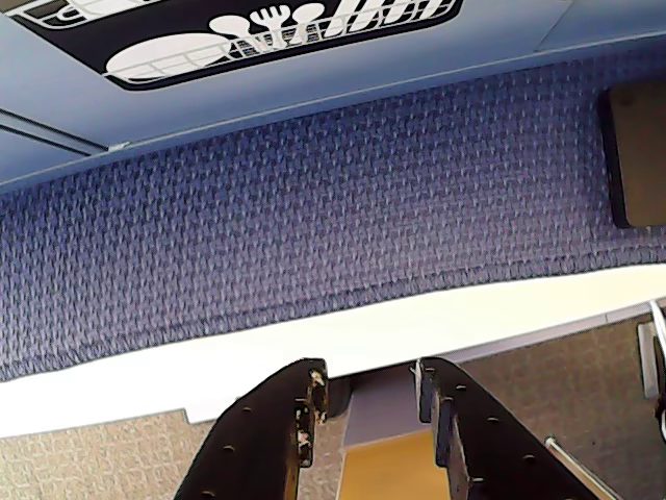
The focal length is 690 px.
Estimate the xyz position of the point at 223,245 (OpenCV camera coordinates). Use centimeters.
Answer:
(-6.4, -0.1, 32.6)

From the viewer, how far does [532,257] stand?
328 millimetres

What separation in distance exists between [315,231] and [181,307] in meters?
0.076

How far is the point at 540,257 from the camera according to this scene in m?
0.328

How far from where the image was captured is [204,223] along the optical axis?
32.6 centimetres

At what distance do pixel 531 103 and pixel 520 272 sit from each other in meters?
0.081

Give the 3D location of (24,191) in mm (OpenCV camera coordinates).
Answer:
(-168, -28, 333)

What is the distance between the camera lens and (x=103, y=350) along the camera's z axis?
1.122 ft

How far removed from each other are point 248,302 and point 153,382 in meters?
0.082

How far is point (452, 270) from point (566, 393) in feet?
2.336

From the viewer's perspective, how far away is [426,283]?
1.091 feet

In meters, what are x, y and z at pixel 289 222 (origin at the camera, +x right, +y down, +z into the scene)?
(-0.032, -0.011, 0.324)

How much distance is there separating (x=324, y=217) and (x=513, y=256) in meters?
0.092

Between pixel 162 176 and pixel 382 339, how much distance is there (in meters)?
0.139

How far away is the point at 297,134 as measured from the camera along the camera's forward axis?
1.060 feet

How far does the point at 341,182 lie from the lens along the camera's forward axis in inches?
12.67

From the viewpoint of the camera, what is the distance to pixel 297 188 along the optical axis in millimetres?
322

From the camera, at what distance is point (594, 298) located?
35.7 centimetres
